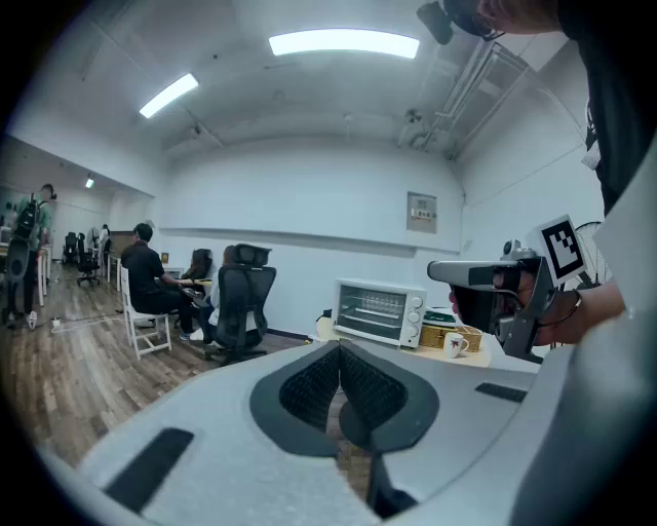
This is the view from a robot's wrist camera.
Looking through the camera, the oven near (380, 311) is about 77 cm away.
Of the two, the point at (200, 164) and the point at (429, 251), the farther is the point at (200, 164).
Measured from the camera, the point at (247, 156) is 211 cm away.
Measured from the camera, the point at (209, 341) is 102 cm away.
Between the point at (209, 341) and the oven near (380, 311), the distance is 137 cm.
